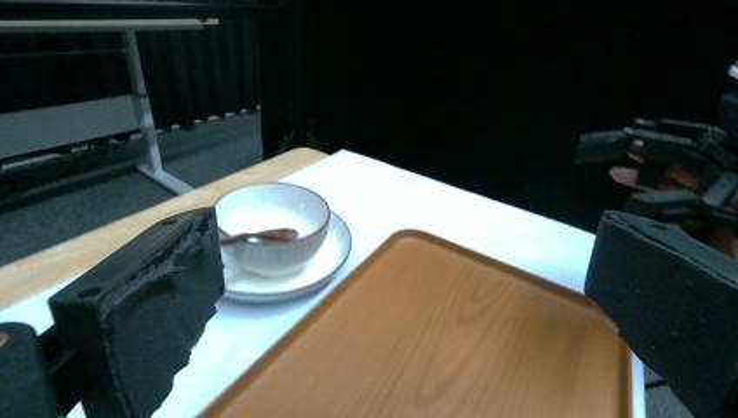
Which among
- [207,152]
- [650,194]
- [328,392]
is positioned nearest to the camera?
[650,194]

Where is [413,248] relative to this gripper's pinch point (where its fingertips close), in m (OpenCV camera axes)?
(0.046, 0.042, 0.351)

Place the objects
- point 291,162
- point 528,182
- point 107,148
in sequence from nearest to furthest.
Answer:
point 291,162 < point 528,182 < point 107,148

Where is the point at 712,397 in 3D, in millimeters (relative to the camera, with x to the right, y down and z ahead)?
(56, 31, 61)

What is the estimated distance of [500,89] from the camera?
1.189 m

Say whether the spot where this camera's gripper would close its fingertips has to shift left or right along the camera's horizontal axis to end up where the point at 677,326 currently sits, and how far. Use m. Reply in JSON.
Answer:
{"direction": "right", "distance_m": 0.045}

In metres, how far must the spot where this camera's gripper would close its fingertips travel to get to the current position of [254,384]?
0.239

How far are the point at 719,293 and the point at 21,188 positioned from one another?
7.154 ft

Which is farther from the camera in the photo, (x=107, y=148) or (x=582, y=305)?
(x=107, y=148)

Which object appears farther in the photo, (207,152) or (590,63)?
(207,152)

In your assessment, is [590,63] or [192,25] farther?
[192,25]

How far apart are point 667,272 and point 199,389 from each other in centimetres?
30.8

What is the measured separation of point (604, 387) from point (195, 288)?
0.364m

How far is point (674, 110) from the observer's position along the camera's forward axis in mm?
966

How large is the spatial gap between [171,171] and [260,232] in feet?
5.761

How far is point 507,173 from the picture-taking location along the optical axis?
1268 mm

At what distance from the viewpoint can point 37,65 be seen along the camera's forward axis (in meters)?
1.494

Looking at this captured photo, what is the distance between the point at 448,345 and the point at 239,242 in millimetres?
207

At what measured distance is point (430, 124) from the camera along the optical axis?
1.358 m

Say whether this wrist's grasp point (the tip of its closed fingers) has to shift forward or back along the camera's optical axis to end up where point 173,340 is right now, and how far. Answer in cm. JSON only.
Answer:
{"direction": "back", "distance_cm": 4.3}

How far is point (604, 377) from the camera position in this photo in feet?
1.072

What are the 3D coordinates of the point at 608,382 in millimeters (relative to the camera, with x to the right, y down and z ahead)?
(208, 150, 322)

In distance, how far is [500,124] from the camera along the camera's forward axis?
1226 millimetres

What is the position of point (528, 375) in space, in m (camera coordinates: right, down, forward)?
(0.138, 0.143, 0.321)

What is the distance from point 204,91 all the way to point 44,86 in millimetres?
863

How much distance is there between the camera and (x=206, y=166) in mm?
1956

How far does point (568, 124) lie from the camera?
1116 millimetres
